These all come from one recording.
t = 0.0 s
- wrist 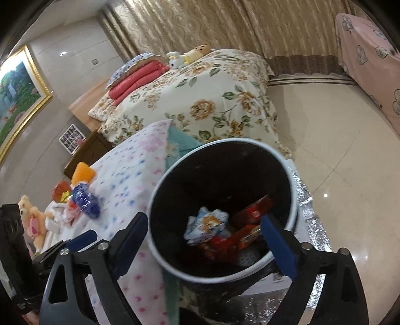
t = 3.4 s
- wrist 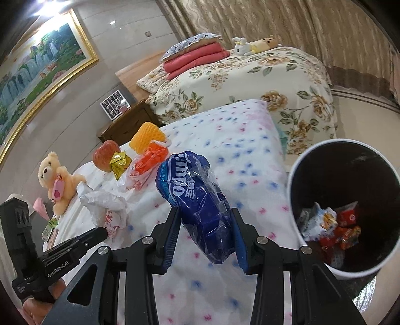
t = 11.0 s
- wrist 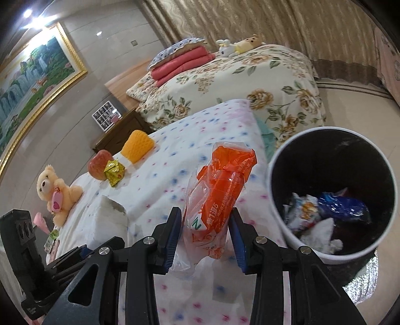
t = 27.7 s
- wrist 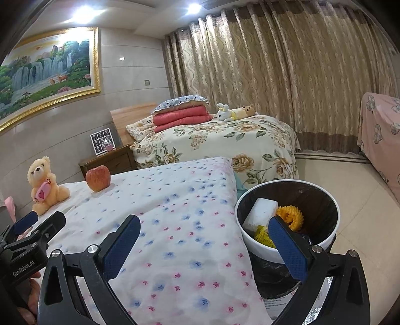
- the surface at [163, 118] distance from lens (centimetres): 144.1
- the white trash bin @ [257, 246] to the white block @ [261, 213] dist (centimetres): 10.8
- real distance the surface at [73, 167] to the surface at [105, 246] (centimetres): 176.6
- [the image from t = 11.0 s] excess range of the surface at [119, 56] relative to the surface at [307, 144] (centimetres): 108.1
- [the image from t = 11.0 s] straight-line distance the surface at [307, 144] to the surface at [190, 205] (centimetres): 21.5
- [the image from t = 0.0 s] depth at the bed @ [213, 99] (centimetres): 71.6
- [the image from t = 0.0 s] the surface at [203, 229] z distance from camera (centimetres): 22.4
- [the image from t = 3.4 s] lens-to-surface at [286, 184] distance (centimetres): 16.4
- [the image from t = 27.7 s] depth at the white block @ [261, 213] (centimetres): 27.9
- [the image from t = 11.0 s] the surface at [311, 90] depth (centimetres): 51.8
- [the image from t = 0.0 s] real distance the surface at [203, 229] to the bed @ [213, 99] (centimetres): 66.8
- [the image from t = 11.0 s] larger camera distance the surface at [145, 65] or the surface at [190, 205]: surface at [145, 65]
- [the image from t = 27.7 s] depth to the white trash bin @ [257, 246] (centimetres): 18.1
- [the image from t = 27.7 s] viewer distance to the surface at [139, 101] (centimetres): 186.7
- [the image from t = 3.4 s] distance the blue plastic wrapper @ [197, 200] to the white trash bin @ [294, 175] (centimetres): 14.0
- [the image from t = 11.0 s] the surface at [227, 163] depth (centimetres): 11.7
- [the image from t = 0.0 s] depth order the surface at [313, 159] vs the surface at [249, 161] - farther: surface at [313, 159]
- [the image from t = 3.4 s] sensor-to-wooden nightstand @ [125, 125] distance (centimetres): 119.5
